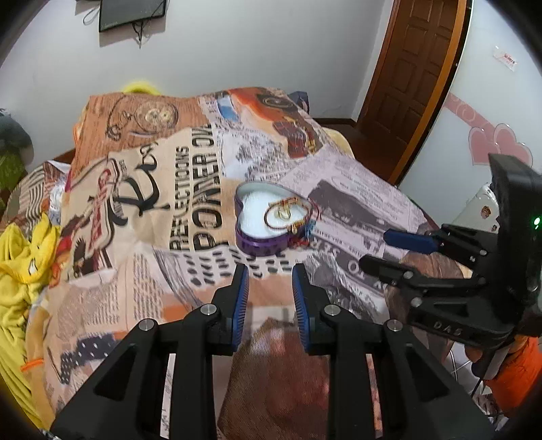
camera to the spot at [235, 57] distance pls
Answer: The camera is 107.2 cm from the spot at [235, 57].
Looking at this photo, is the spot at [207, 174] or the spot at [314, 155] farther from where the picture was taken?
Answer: The spot at [314, 155] is the more distant one.
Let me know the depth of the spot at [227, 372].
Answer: 12.3 cm from the camera.
